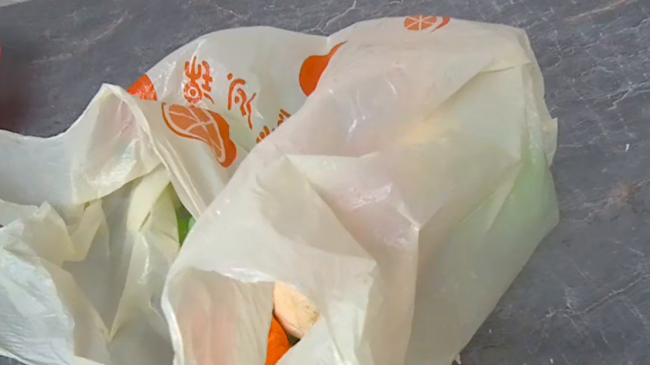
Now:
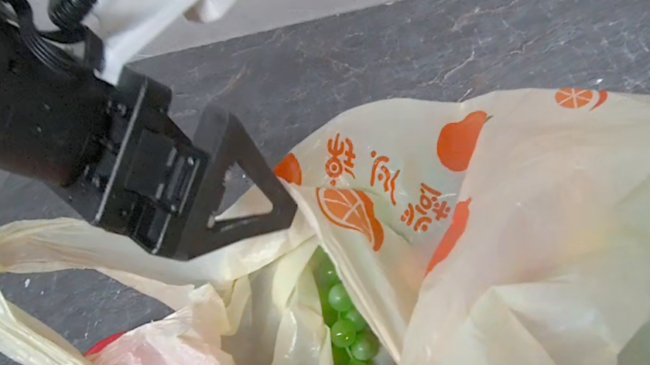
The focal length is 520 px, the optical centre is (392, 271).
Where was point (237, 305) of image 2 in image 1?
[86, 230]
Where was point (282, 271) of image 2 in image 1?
[138, 198]
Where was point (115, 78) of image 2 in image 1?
moved
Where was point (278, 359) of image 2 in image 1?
[130, 286]
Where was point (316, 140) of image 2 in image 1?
[171, 62]
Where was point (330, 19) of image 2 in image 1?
out of view
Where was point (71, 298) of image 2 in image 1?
out of view
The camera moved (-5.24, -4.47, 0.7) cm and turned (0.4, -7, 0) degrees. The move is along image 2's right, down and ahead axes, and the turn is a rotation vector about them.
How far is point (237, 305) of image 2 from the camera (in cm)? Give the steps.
Match in image 1: (86, 230)
Lens distortion: small
Corrected for the turn = (86, 230) rotated by (-0.4, 7, 0) degrees = (166, 236)
Shift in x = 166 − 237 = -71 px
Pixels from centre = 166 − 392 = -226 px
Depth = (focal length × move right − pixels from centre × move ahead) / shift = (520 × (-5.24) − (-226) × 0.7) / (-71) = (-2724.8 − (-158.2)) / (-71) = -2566.6 / (-71) = 36.1 cm
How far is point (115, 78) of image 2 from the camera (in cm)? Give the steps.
Match in image 1: it moved, so can't triangulate
Depth ≈ 22.5 cm
